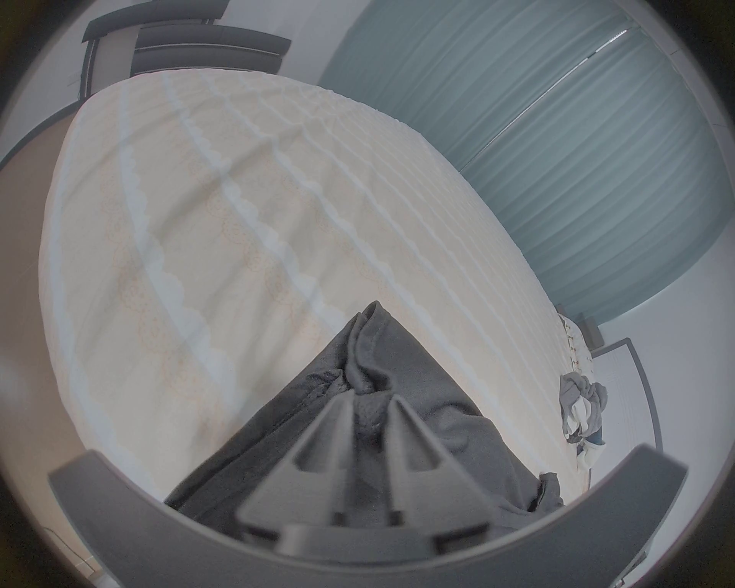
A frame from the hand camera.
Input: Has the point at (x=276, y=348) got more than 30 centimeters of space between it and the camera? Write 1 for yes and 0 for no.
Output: 0
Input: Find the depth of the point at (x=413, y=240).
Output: 25.0 centimeters
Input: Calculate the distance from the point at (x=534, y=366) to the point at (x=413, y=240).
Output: 37.6 centimeters
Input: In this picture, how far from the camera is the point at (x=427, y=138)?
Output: 122.8 centimeters
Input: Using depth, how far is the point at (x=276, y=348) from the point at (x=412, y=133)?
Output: 109.8 centimeters
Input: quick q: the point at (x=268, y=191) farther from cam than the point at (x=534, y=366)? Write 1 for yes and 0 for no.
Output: 0
